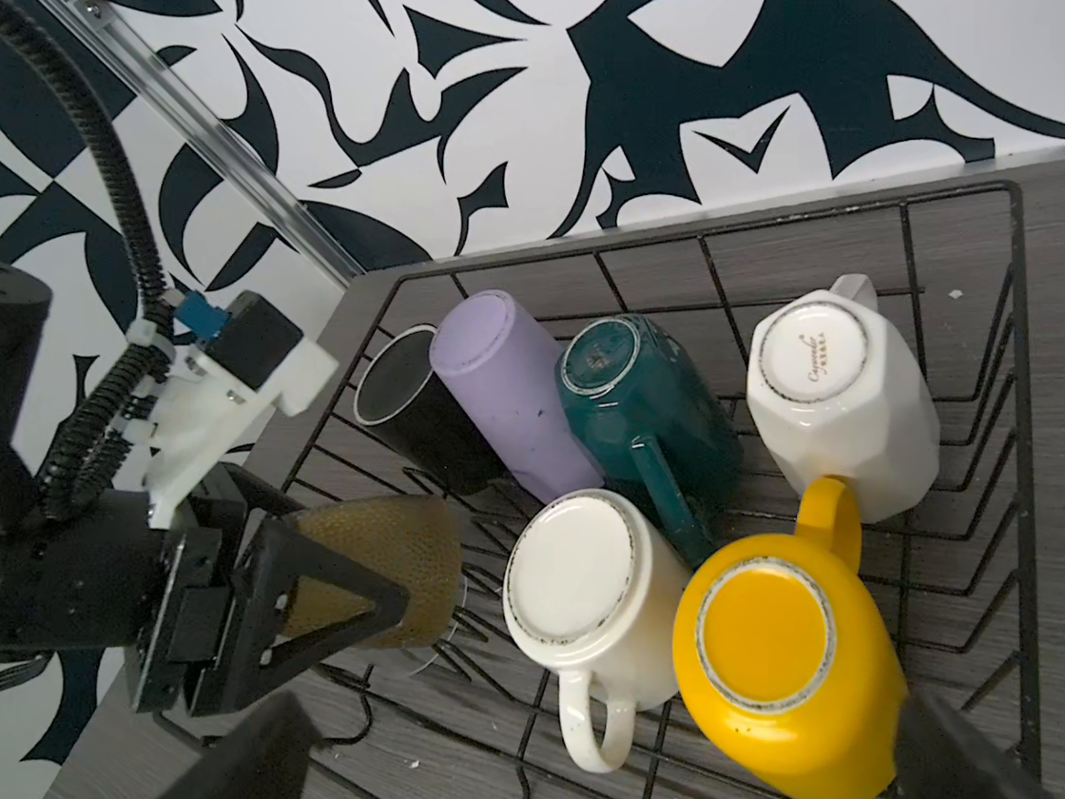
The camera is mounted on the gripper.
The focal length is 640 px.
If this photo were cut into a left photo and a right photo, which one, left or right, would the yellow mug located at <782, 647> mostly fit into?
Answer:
right
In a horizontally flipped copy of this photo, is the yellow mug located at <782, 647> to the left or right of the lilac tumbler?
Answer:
left
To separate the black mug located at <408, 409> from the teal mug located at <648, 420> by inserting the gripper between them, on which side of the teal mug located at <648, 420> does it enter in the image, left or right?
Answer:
left
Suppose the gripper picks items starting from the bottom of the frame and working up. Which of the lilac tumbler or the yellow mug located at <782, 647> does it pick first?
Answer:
the yellow mug
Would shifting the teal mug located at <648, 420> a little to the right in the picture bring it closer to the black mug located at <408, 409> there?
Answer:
no
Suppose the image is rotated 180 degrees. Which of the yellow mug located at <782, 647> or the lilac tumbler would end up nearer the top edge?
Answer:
the yellow mug
